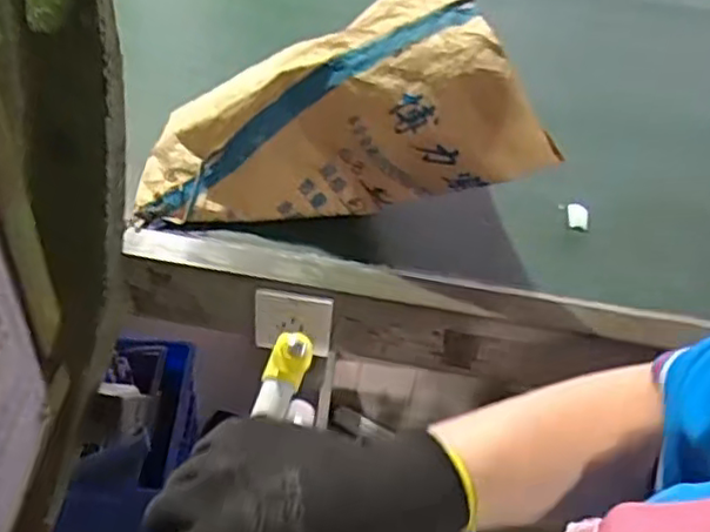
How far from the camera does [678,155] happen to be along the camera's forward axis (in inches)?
55.85

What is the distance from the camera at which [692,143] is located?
141.1cm

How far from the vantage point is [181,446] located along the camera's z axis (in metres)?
1.471

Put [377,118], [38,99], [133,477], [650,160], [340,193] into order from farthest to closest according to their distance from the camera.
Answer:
[650,160], [133,477], [340,193], [377,118], [38,99]

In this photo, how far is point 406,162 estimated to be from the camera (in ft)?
2.779

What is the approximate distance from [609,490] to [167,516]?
8.88 inches

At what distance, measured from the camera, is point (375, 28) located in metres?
0.861

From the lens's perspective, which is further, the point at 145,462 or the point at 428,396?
the point at 428,396

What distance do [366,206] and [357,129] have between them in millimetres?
111

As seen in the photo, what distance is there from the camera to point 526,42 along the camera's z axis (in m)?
1.593

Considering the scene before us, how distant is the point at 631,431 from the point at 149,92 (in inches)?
44.61

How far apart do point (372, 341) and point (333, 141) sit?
23.4cm

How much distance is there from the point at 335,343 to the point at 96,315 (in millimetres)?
627

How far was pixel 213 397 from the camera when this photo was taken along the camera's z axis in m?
1.605

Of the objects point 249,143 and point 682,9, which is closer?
point 249,143

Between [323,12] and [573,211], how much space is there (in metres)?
0.634

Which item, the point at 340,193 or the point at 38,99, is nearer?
the point at 38,99

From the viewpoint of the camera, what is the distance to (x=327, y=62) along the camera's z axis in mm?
828

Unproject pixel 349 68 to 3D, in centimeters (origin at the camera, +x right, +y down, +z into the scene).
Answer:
(-0.8, -21.0, 81.6)

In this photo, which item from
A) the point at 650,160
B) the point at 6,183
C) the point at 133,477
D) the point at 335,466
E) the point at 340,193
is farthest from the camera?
the point at 650,160

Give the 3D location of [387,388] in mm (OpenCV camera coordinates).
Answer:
(77, 302, 1803)

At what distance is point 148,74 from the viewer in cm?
129.0

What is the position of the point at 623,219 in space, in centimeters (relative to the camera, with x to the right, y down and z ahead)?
(34.2, -5.8, 98.2)
